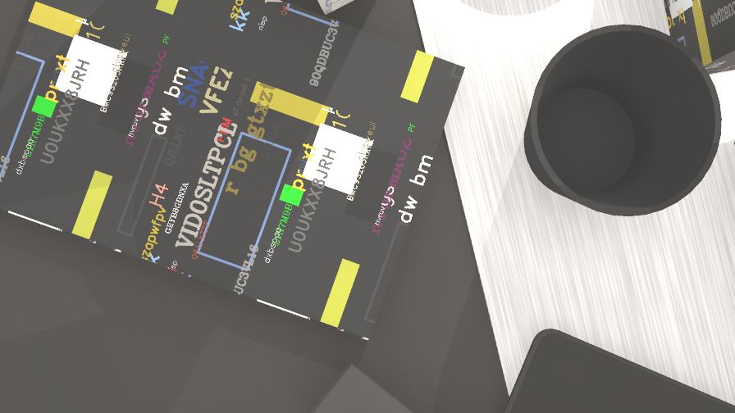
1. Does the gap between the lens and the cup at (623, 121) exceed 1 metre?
Nope.
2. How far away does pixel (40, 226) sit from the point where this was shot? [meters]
0.65 metres.
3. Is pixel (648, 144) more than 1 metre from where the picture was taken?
Nope.
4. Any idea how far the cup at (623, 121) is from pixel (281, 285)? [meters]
0.20 metres.
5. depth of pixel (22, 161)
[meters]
0.63 metres.
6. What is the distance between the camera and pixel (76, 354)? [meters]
0.64 metres.
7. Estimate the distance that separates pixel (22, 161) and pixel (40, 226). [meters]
0.04 metres.
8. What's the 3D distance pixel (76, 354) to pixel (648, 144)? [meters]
0.32 metres.
